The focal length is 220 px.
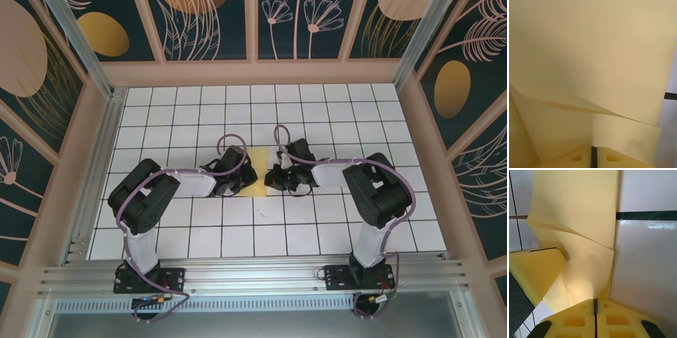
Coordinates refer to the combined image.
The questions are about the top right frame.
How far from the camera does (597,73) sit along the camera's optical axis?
0.321 ft

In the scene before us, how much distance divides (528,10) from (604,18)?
35mm

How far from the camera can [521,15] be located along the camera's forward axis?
7.5 centimetres

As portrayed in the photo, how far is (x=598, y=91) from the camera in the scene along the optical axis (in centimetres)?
9.9

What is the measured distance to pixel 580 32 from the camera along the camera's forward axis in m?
0.090

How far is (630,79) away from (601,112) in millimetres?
23

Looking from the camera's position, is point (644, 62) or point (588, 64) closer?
point (588, 64)

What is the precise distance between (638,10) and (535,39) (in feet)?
0.188

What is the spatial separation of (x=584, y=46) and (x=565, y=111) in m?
0.029

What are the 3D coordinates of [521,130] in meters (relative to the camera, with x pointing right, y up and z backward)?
(-0.026, -0.017, -0.080)

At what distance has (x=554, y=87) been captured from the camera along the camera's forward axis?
0.086m

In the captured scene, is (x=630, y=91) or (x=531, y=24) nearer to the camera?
(x=531, y=24)

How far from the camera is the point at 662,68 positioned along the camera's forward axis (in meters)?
0.125

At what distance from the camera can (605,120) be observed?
0.104 m

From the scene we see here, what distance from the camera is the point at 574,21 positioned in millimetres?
88

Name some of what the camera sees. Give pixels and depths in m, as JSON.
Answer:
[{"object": "paper", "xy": [592, 44], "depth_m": 0.095}]

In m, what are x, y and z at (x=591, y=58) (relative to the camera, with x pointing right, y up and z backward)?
(-0.001, 0.011, -0.095)
